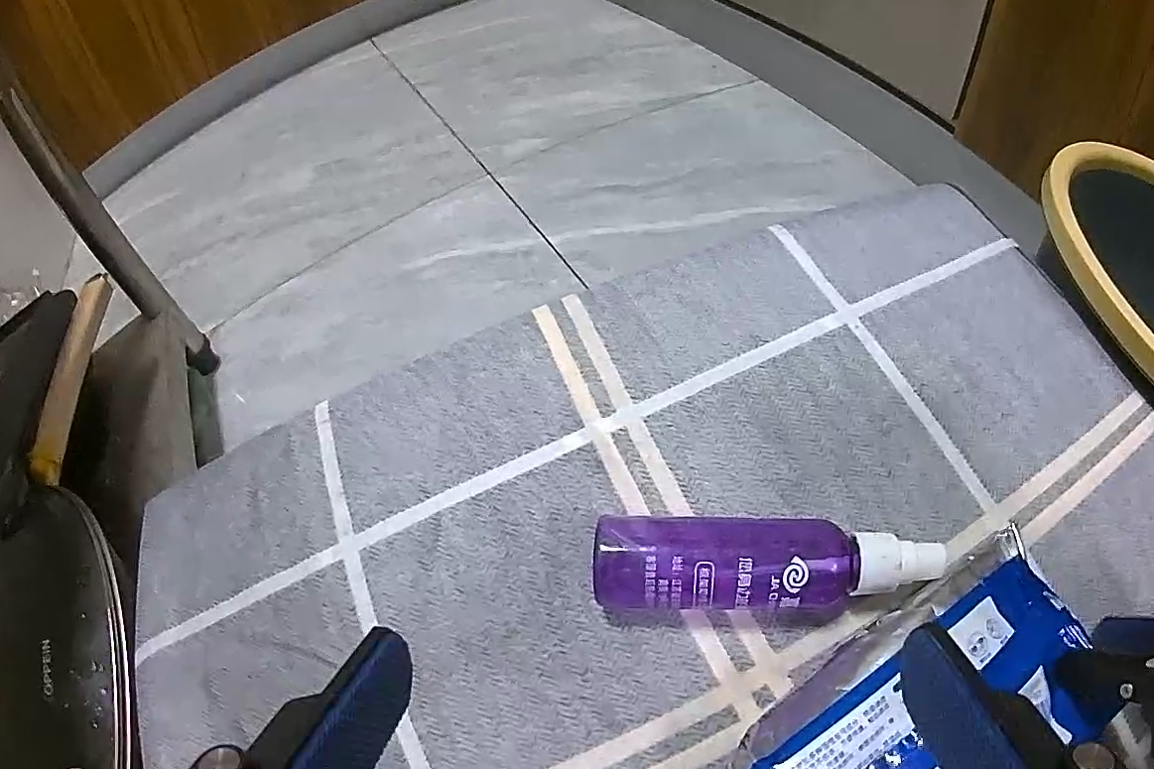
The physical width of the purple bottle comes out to 0.03 m.
